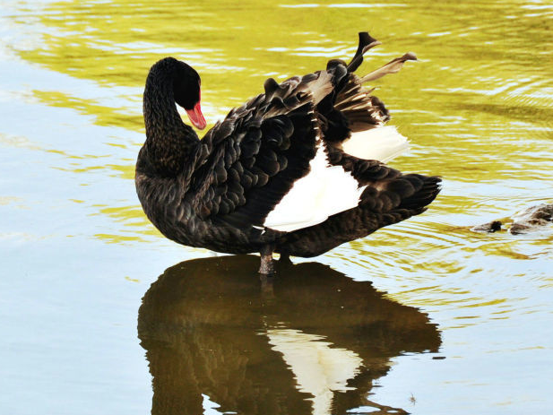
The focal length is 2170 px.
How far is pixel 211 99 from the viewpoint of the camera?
628 inches

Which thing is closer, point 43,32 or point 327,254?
point 327,254

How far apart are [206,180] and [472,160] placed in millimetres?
3231

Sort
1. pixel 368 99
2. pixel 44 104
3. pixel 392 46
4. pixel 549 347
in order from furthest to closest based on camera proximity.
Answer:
pixel 392 46, pixel 44 104, pixel 368 99, pixel 549 347

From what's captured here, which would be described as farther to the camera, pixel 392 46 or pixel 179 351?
pixel 392 46

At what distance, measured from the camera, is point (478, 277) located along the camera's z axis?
10375 mm

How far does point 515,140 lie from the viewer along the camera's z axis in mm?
14080

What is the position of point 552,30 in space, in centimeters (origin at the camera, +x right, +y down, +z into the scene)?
(241, -155, 1898)

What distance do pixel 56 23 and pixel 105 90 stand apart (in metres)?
4.02

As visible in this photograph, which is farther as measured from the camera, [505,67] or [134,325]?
[505,67]

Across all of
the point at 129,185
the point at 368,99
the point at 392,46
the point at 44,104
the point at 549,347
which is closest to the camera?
the point at 549,347

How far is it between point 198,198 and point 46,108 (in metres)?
5.31

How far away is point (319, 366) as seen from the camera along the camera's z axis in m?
8.87

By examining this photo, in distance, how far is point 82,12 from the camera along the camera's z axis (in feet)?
70.5

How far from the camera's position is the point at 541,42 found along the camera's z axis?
18.4m

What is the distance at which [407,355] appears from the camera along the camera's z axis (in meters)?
9.05

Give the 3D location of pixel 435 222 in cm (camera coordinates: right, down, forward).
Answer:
(86, 8, 1178)

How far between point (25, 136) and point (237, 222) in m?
4.36

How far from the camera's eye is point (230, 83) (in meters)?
16.7

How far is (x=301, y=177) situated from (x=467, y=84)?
6.63m

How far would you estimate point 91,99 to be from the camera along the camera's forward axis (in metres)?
16.0

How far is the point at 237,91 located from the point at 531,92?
7.22ft

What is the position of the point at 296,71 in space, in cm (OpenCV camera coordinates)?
(16, -107, 1713)
